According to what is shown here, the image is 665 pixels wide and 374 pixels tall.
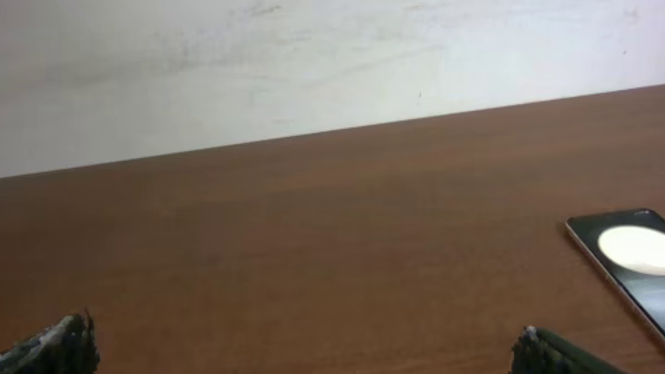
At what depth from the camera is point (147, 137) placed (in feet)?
2.010

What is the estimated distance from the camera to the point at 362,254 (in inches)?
15.31

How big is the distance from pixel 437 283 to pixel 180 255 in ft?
0.771

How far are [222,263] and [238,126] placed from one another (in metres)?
0.263

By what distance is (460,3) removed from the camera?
55.1 centimetres

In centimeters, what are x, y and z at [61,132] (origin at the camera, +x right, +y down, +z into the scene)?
(-37.4, -7.6, 60.2)

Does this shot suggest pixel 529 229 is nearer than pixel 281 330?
No

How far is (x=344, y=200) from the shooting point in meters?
0.469

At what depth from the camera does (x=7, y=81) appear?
0.563 m

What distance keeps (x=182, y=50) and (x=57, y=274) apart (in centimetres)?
30.3

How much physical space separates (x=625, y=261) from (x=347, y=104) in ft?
1.225

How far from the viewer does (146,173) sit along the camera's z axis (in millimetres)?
584

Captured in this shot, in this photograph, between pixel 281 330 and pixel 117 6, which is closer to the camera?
pixel 281 330

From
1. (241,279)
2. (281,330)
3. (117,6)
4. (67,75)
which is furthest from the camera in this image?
(67,75)

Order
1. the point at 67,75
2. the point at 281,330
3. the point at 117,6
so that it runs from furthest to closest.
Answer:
the point at 67,75 → the point at 117,6 → the point at 281,330

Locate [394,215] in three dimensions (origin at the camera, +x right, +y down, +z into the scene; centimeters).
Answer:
(5.8, 2.7, 43.3)

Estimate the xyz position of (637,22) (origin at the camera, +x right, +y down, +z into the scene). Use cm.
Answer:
(38.1, -20.5, 57.4)

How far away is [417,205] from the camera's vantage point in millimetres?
442

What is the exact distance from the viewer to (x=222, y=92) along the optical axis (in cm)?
58.9

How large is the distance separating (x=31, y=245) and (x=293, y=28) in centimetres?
38.9

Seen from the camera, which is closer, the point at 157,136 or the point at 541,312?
the point at 541,312

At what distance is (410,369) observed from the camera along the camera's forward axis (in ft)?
0.934

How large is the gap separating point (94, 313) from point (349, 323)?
0.214 metres
